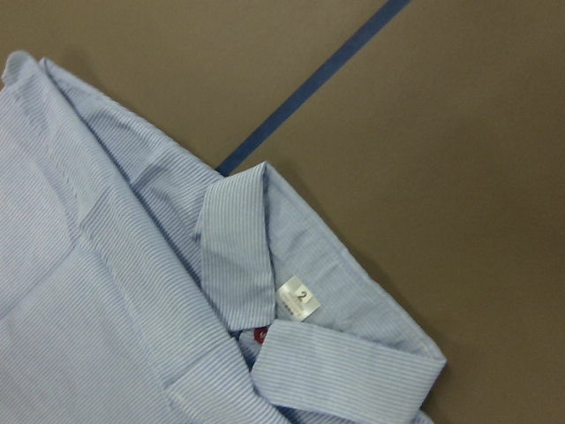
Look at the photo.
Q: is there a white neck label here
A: Yes
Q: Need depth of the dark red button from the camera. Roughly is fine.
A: Approximately 27 centimetres
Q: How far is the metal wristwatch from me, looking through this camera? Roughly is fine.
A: Metal wristwatch not visible
